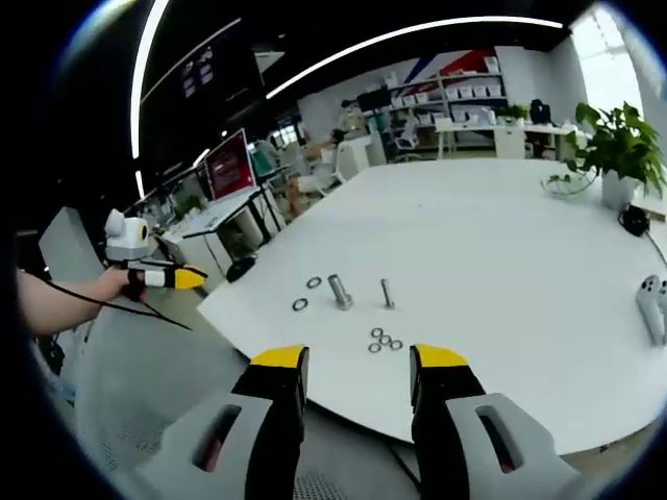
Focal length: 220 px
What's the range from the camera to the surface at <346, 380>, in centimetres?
The camera sees the surface at <346, 380> at a depth of 26.4cm.
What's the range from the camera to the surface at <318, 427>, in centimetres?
The camera sees the surface at <318, 427> at a depth of 21.2cm.
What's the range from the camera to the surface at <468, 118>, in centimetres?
The camera sees the surface at <468, 118> at a depth of 364.8cm.
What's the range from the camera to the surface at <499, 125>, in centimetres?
The camera sees the surface at <499, 125> at a depth of 212.3cm.
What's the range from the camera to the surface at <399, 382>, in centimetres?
The camera sees the surface at <399, 382> at a depth of 24.0cm.
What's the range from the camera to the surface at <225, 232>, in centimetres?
The camera sees the surface at <225, 232> at a depth of 248.5cm.
